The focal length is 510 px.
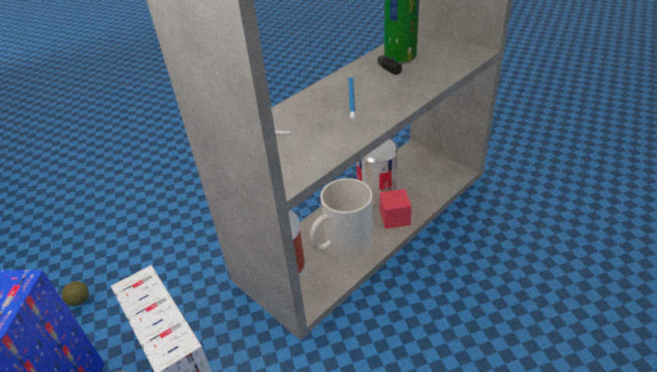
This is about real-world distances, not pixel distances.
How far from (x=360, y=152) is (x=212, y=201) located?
0.223m

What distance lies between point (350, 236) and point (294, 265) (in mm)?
176

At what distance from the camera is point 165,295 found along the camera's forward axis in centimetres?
71.8

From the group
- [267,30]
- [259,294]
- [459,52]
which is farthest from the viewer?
[267,30]

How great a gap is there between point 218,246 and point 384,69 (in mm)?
423

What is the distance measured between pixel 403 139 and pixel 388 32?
0.360 metres

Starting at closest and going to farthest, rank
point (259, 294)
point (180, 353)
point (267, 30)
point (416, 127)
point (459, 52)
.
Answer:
point (180, 353), point (259, 294), point (459, 52), point (416, 127), point (267, 30)

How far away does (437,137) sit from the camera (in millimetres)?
1033

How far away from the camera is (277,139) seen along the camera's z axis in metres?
0.692

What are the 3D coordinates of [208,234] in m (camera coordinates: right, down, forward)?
(-0.220, 0.089, 0.944)

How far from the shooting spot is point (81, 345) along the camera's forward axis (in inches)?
27.39

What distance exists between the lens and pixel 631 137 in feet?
3.530

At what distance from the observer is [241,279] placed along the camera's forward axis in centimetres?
81.4

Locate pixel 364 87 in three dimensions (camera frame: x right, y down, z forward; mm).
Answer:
(55, -150, 779)

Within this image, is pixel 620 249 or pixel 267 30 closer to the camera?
pixel 620 249

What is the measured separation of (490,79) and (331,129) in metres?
0.336

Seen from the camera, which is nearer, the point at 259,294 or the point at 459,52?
the point at 259,294

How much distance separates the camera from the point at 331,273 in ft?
2.736

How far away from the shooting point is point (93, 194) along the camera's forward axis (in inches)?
41.43

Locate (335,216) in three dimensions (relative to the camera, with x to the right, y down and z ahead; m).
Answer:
(0.011, 0.047, 0.795)

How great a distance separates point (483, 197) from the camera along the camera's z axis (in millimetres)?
969

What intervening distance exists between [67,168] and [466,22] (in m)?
0.878

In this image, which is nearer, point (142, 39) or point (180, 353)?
point (180, 353)
